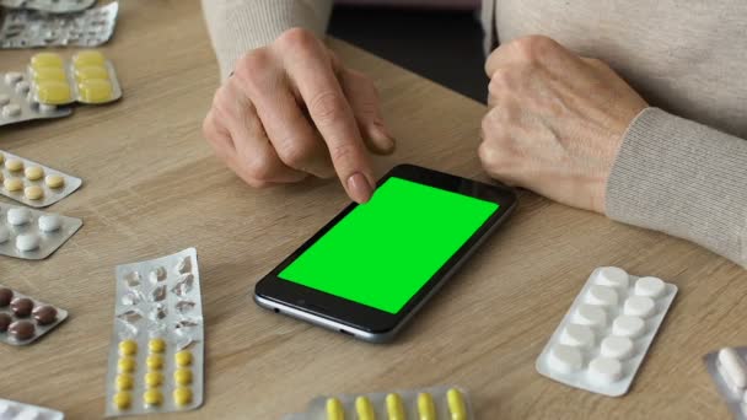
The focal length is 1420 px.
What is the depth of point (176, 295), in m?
0.709
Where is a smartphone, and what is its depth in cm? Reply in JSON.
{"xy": [387, 253], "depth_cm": 72.4}
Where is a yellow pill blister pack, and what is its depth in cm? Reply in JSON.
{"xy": [73, 79], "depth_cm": 88.8}
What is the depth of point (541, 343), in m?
0.677
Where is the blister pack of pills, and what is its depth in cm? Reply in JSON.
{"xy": [156, 338], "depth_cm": 67.7}
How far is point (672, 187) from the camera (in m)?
0.741
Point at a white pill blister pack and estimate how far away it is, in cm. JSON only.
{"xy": [607, 332], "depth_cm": 67.5}
